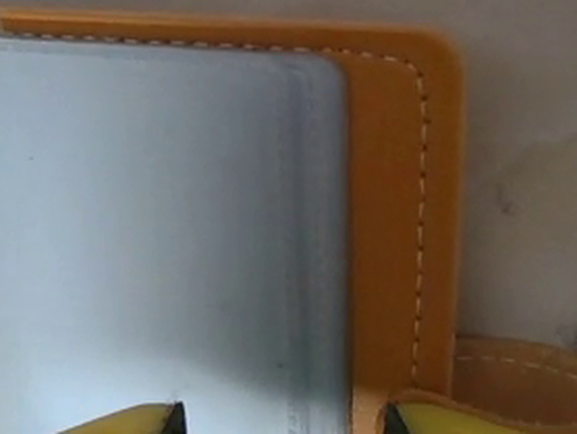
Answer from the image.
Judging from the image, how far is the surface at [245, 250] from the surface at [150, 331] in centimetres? 1.9 cm.
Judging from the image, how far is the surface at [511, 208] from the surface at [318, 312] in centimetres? 2.6 cm.
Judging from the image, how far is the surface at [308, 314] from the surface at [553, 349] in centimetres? 3.1 cm.
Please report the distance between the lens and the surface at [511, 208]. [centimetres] 9.9 cm.
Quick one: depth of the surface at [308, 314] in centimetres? 10.0 cm.
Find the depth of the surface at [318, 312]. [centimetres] 9.9 cm.
